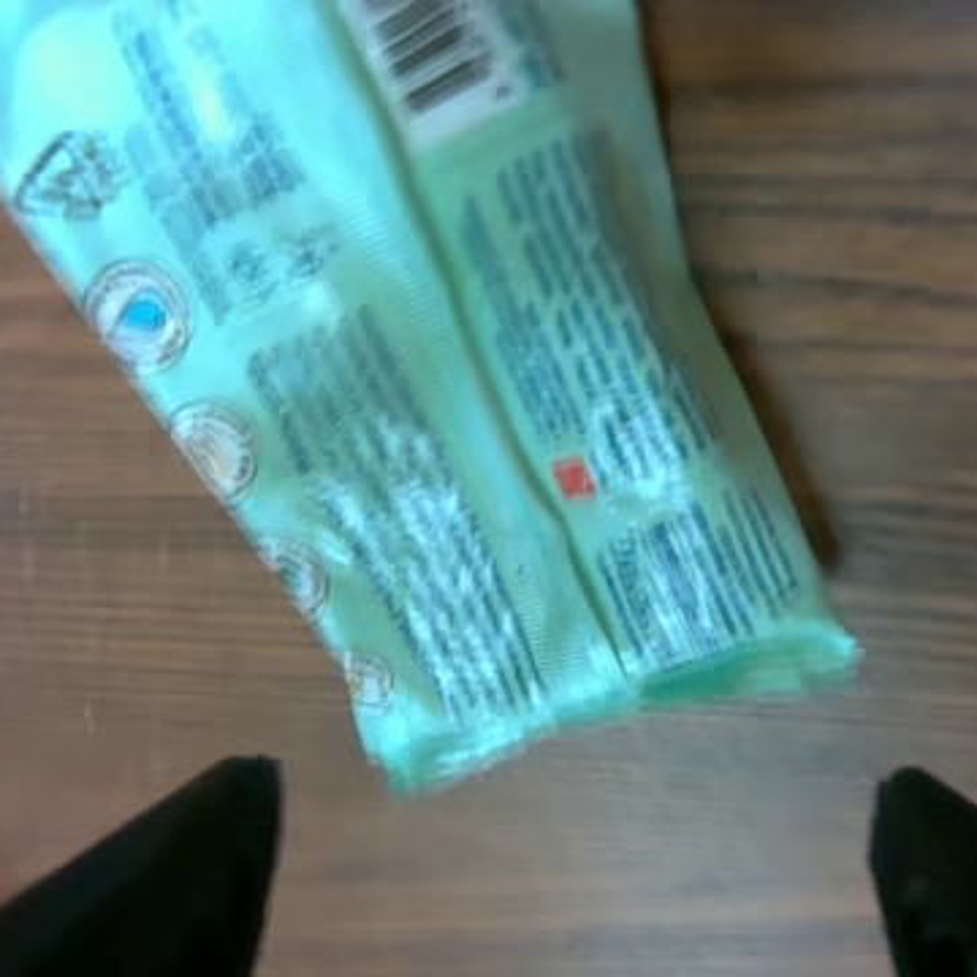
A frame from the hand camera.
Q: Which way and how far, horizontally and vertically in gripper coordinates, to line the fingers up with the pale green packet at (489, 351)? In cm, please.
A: 1.1cm to the left, 3.9cm up
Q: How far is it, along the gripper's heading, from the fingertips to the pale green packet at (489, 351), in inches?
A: Approx. 1.5in
